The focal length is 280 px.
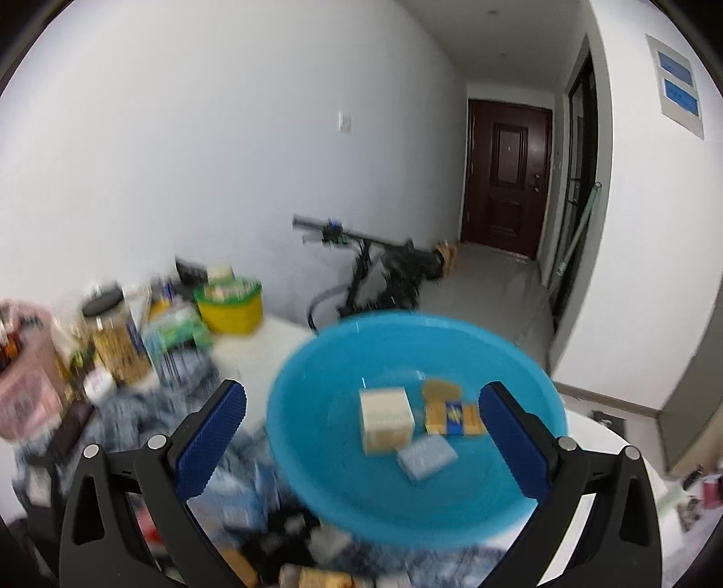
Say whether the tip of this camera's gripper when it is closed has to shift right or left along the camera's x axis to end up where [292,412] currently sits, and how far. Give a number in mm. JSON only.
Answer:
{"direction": "left", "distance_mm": 76}

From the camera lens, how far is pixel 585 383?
3.815 ft

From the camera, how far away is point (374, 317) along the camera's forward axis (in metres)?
0.427

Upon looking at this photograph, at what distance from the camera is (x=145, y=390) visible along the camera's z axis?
1.207 ft

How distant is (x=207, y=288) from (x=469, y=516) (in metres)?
0.600

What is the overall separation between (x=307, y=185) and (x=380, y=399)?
0.995 metres

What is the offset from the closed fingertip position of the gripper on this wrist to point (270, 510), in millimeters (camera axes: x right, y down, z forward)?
(-88, 167, 76)

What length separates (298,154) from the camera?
0.973 m

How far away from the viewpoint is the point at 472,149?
324.8 cm

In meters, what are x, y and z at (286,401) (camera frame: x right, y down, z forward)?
(-0.079, 0.107, 0.280)

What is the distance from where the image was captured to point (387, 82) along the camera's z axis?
129.0 cm

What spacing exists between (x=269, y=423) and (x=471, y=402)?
0.942ft

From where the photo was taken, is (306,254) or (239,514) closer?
(239,514)

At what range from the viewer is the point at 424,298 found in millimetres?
2383

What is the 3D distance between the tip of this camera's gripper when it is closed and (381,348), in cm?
29.6

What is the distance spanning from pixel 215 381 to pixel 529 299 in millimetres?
2760

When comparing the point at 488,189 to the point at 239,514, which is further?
the point at 488,189

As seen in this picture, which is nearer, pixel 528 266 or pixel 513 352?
pixel 513 352

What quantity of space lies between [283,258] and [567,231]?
2611mm

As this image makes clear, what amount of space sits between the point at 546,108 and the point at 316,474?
14.101 feet

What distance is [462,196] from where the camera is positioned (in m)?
3.537

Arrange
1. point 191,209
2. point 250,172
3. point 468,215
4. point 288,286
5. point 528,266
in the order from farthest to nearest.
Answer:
point 468,215
point 528,266
point 288,286
point 250,172
point 191,209

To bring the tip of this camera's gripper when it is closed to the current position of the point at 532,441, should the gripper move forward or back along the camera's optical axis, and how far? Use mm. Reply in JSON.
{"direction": "back", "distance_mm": 65}

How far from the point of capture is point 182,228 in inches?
26.31

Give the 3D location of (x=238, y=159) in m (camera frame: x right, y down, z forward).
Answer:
(-0.395, -0.462, 0.756)

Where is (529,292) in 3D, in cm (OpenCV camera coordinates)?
(176.9, -10.4, 252.3)

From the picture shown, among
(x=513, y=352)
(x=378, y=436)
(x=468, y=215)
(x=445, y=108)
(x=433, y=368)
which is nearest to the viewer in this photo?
(x=378, y=436)
